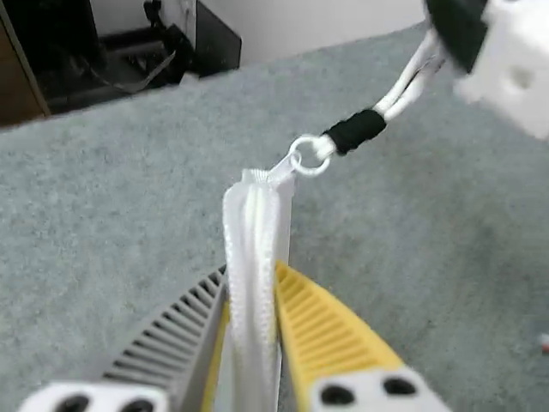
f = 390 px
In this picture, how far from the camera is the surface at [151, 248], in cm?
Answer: The surface at [151, 248] sits about 35.4 cm away.
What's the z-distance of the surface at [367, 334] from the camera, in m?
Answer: It's about 0.093 m away.
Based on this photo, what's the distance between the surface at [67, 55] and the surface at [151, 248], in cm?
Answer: It's about 145.0 cm.
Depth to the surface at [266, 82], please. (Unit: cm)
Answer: It's about 52.3 cm away.
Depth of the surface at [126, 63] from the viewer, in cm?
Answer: Depth: 157.3 cm.
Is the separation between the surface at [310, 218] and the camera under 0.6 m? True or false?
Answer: true
